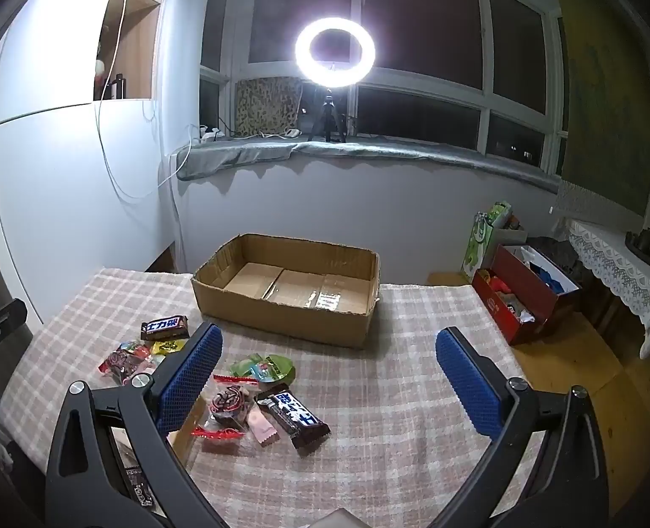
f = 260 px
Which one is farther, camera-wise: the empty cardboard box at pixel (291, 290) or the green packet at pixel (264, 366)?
The empty cardboard box

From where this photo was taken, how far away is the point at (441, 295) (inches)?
About 16.7 in

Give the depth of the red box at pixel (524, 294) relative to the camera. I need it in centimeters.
About 63.0 cm

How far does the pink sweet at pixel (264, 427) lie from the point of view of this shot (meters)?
About 0.218 m

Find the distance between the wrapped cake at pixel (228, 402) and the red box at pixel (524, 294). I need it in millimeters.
About 820 mm

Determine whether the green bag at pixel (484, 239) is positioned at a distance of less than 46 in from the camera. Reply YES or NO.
YES

